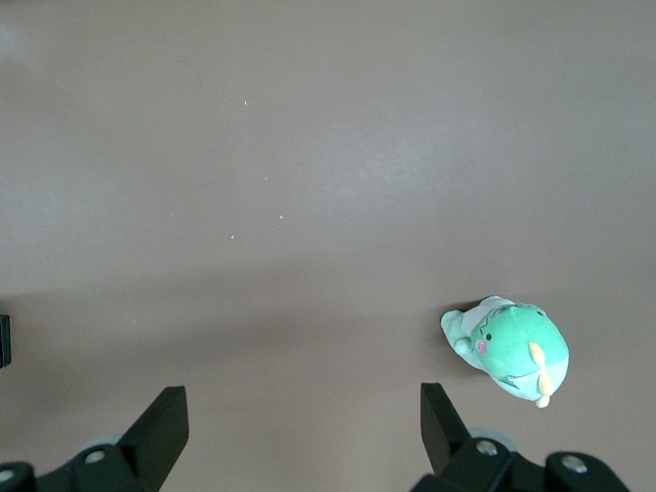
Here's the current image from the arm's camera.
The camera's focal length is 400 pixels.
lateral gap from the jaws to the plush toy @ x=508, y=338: right by 21.7 centimetres
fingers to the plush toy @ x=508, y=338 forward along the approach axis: 27.8 centimetres
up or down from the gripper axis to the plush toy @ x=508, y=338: down
